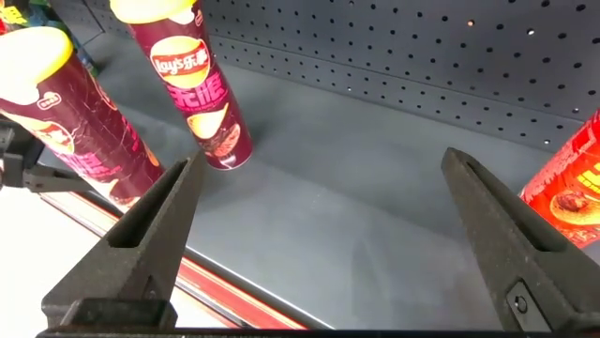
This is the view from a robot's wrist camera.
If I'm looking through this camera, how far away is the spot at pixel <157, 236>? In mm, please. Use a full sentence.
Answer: Looking through the camera, the spot at pixel <157, 236> is about 81 millimeters away.
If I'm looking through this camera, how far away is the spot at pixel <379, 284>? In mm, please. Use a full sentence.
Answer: Looking through the camera, the spot at pixel <379, 284> is about 288 millimeters away.
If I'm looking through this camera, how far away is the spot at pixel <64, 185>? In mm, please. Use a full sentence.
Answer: Looking through the camera, the spot at pixel <64, 185> is about 360 millimeters away.
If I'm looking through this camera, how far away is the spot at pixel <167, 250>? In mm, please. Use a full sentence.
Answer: Looking through the camera, the spot at pixel <167, 250> is about 88 millimeters away.
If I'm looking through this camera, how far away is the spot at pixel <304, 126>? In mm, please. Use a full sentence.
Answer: Looking through the camera, the spot at pixel <304, 126> is about 415 millimeters away.
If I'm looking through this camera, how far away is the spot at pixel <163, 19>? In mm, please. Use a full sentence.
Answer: Looking through the camera, the spot at pixel <163, 19> is about 223 millimeters away.
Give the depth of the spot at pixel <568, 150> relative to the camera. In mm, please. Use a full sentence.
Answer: The distance between the lens and the spot at pixel <568, 150> is 213 millimeters.
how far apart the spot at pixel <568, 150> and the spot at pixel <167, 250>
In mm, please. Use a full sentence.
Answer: The 3D distance between the spot at pixel <568, 150> and the spot at pixel <167, 250> comes to 261 millimeters.
